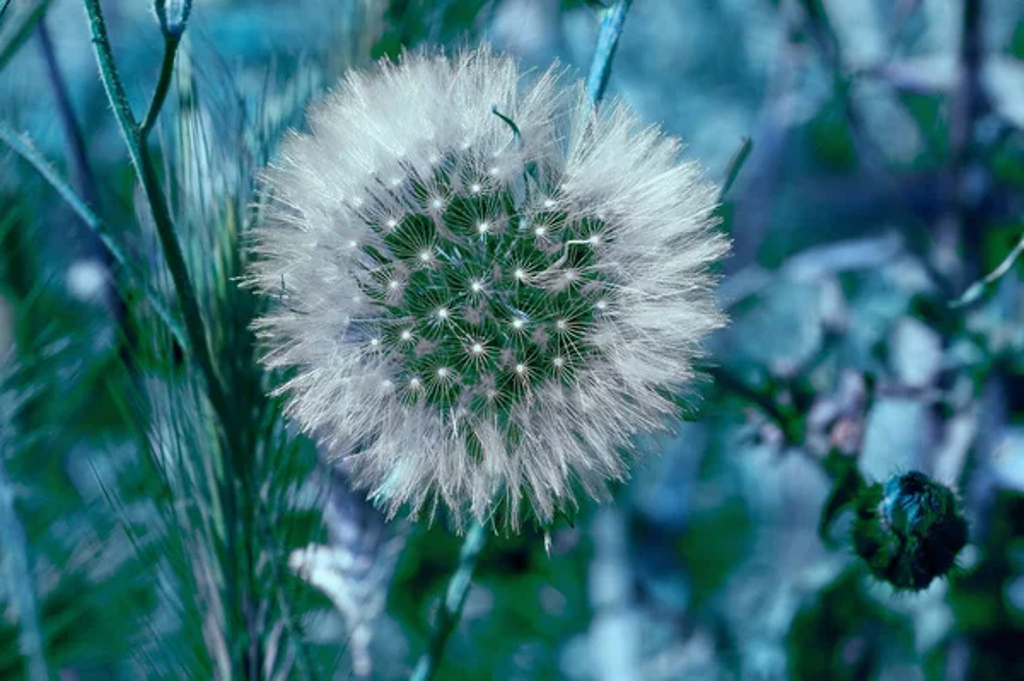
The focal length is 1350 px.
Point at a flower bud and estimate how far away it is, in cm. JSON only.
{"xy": [908, 529], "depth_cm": 14.1}
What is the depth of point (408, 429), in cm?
12.9
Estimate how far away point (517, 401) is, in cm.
12.9
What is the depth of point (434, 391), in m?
0.131
